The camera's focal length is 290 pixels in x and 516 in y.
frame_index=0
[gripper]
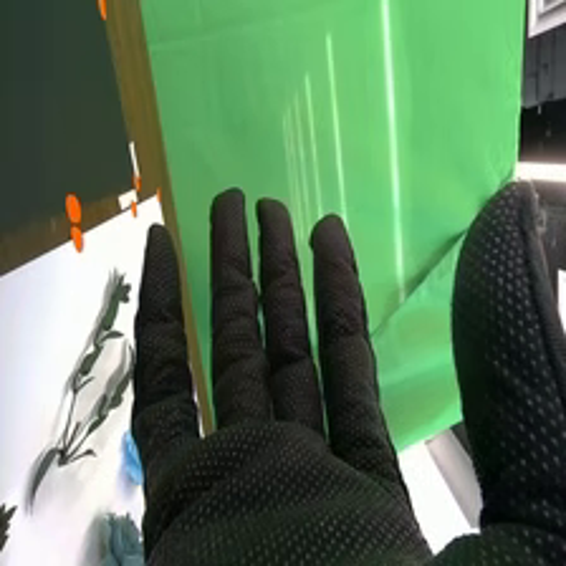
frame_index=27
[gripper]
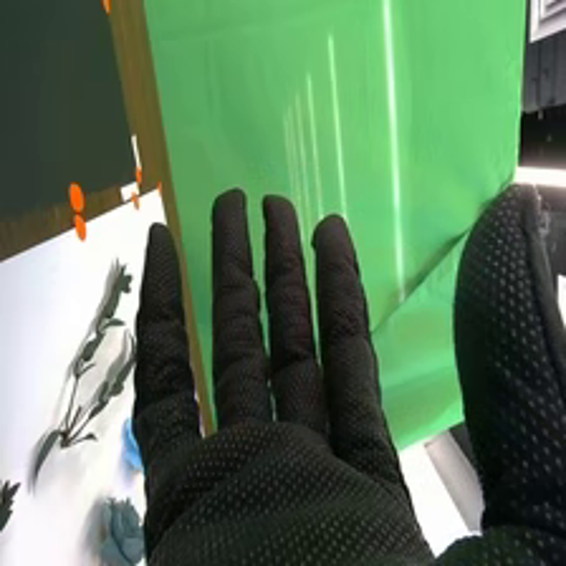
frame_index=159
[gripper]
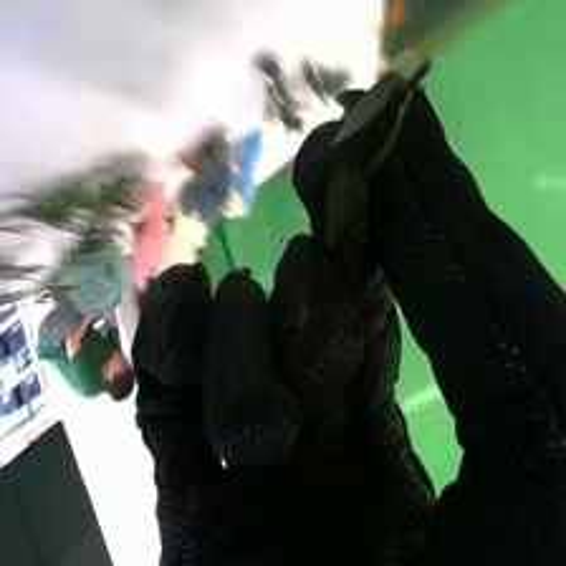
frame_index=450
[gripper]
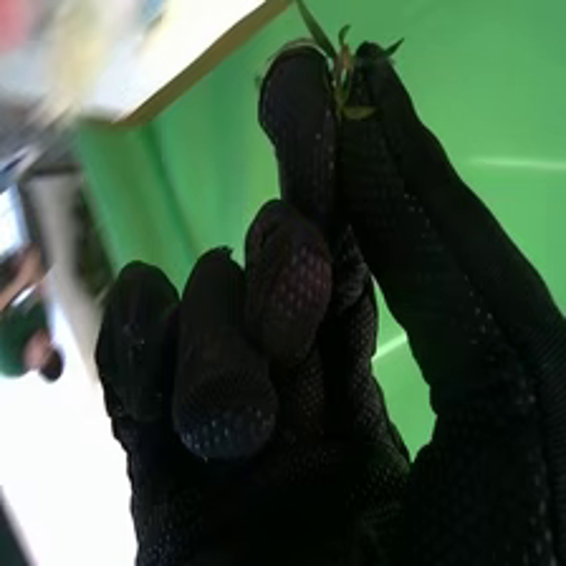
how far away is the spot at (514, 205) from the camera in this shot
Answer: around 445 mm
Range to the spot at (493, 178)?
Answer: around 443 mm
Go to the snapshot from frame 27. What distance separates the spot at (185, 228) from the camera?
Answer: around 550 mm
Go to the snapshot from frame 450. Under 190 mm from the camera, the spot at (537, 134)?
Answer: no
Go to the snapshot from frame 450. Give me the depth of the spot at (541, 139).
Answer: around 421 mm
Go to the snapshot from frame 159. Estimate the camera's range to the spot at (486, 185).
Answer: around 467 mm
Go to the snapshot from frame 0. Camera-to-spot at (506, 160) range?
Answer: around 603 mm
